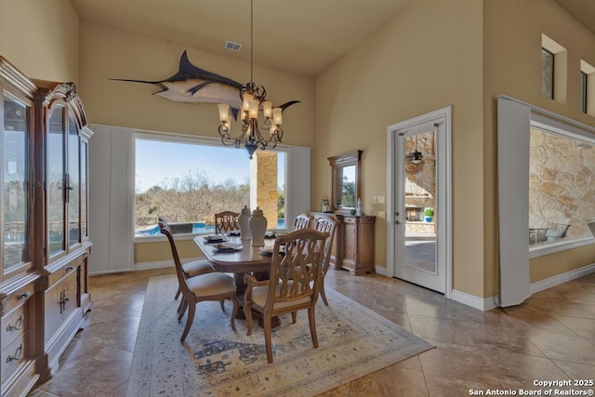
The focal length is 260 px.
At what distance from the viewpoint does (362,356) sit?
204cm

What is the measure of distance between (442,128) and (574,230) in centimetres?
310

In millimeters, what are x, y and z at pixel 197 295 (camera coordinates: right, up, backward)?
(-859, -831, -2258)

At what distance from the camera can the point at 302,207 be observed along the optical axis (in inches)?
232

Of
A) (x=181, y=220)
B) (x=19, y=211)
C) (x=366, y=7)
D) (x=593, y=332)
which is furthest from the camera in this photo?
(x=181, y=220)

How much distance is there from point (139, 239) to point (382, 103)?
15.4ft

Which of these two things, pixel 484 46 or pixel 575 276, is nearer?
pixel 484 46

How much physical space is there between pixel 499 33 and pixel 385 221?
2.75 meters

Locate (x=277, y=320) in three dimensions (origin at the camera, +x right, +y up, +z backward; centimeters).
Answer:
(-20, -119, -256)

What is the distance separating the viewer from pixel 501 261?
297cm

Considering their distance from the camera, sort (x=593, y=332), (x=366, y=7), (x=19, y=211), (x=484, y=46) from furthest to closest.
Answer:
(x=366, y=7), (x=484, y=46), (x=593, y=332), (x=19, y=211)

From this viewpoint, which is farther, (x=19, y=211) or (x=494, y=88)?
(x=494, y=88)

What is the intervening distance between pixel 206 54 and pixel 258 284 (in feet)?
15.4

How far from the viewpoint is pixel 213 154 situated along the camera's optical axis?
5.21 metres

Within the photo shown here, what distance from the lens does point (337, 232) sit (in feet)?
15.3

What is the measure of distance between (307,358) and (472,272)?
2204mm

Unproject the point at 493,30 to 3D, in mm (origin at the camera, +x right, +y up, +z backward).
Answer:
(2235, 1922, -3000)

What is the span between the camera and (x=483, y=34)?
292 cm

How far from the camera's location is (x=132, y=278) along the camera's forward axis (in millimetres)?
4051

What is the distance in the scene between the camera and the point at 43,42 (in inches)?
116

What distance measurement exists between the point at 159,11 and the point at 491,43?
4507 millimetres

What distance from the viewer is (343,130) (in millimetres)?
5211

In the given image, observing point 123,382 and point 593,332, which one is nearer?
point 123,382
